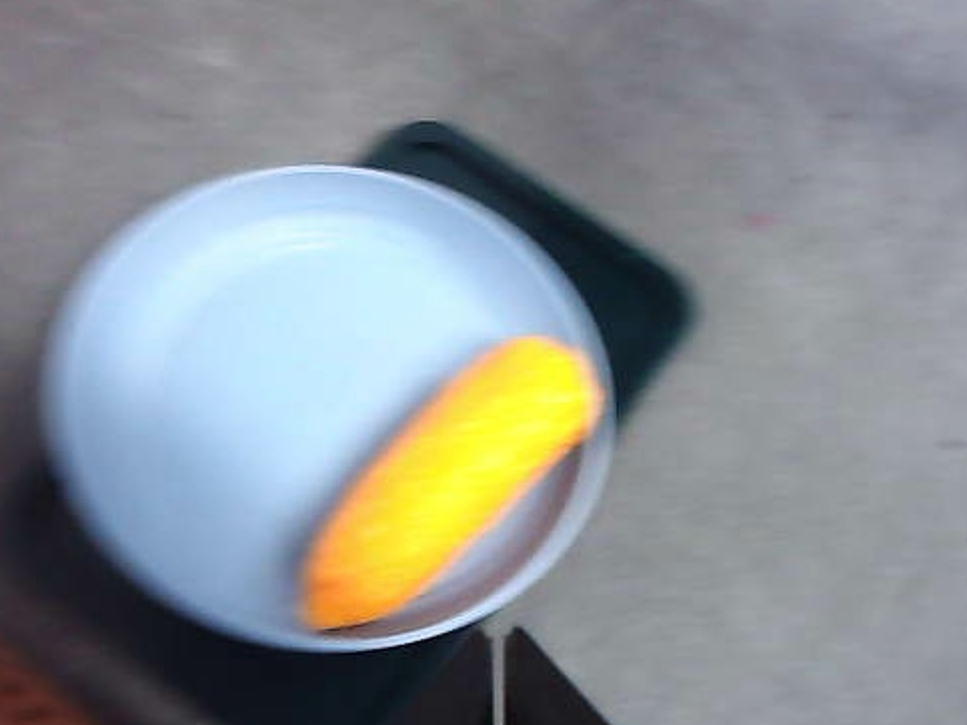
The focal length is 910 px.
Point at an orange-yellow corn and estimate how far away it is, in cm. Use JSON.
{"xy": [505, 419], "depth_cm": 30.9}
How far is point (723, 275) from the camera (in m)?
0.43
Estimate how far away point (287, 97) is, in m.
0.44
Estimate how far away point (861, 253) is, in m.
0.44
